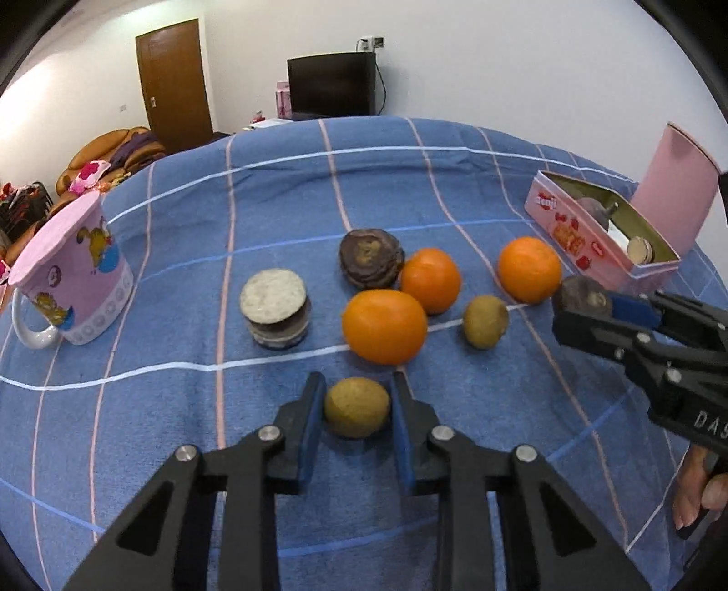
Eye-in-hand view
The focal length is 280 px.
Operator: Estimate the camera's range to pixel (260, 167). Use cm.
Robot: approximately 21.1 cm
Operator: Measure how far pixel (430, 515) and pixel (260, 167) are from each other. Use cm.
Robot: approximately 26.8 cm
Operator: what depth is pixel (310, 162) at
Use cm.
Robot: approximately 21.7 cm
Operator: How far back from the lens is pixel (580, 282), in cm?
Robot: approximately 10.9 cm
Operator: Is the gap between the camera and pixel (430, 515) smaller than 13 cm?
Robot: yes
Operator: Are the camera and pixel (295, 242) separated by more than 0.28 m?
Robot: no
